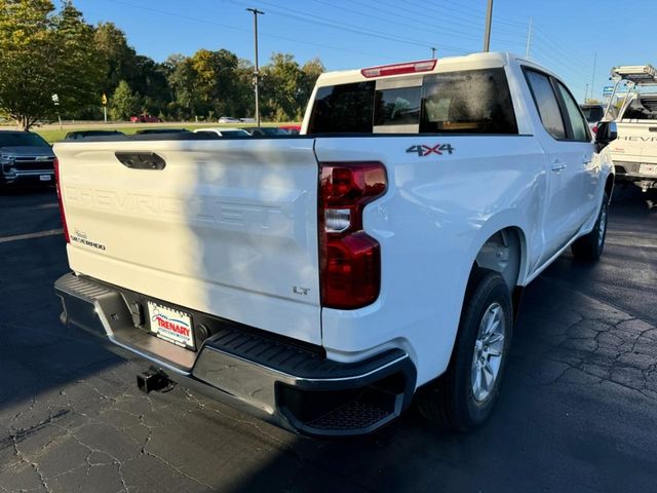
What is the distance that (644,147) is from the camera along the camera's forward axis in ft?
32.2

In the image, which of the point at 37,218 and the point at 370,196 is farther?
the point at 37,218

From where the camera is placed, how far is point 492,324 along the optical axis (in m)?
2.85

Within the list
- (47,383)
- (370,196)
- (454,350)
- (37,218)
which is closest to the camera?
(370,196)

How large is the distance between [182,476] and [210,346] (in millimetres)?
859

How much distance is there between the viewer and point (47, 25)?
966 inches

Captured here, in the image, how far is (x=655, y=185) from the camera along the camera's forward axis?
401 inches

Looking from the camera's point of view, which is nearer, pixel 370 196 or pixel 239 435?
pixel 370 196

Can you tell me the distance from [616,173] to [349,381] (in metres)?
10.5

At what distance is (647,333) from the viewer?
4184 mm

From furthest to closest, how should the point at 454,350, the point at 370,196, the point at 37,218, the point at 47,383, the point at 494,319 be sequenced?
the point at 37,218, the point at 47,383, the point at 494,319, the point at 454,350, the point at 370,196

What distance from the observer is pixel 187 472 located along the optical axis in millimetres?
2527

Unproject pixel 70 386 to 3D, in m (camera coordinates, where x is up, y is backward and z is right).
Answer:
(-0.95, -3.37, -1.75)

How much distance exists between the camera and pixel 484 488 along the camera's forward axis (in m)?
2.38

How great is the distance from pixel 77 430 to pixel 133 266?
3.56 ft

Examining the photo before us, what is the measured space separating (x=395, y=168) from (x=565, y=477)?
178cm

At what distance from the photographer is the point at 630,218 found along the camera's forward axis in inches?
380

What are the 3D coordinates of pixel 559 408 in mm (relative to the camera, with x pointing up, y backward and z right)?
(-992, -3051, 1421)

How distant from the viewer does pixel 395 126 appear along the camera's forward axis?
4094 mm

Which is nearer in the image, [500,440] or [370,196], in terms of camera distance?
[370,196]

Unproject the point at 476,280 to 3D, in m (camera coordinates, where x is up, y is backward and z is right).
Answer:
(-0.18, -2.61, 0.78)

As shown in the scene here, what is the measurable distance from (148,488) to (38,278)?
4278 mm

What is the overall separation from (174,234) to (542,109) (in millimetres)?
2827
